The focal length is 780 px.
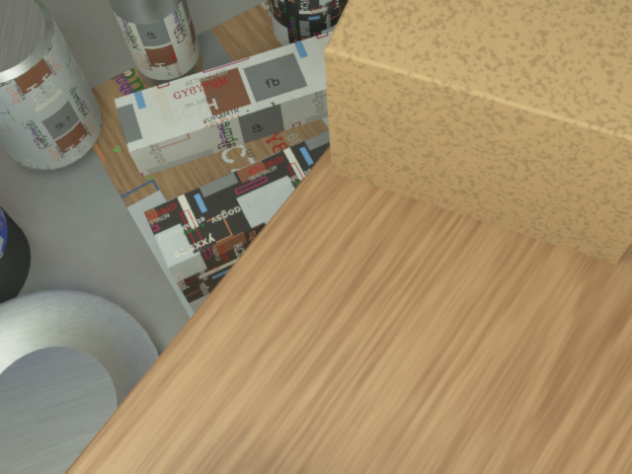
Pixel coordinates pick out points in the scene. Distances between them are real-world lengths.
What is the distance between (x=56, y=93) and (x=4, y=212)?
0.086 metres

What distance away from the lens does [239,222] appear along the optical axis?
0.438m

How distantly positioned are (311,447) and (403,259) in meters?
0.067

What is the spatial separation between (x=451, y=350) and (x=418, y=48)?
0.303 ft

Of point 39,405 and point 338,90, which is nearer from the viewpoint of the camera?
point 338,90

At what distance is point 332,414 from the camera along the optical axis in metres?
0.234

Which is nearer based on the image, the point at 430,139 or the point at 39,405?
the point at 430,139

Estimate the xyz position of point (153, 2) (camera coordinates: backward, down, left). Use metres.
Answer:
(-0.507, -0.152, 0.106)

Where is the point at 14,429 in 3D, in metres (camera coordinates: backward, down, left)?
(-0.483, 0.119, 0.187)

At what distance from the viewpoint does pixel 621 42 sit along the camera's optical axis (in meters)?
0.205

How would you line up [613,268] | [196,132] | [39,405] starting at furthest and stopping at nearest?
[196,132] > [39,405] > [613,268]

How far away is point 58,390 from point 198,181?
0.558ft

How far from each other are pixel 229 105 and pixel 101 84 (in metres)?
0.122

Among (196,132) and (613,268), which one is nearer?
(613,268)

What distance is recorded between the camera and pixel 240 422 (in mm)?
234

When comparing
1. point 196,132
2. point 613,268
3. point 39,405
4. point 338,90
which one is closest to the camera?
point 338,90

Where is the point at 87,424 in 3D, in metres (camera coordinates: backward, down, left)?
(-0.482, 0.116, 0.141)

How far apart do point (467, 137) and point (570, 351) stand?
75 millimetres

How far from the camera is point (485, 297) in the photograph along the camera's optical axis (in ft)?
0.811

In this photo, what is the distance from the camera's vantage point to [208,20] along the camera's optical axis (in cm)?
61.7

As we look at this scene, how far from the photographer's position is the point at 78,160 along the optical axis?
56.8 centimetres

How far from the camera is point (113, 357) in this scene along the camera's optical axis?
494 mm

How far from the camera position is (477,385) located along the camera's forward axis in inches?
9.27
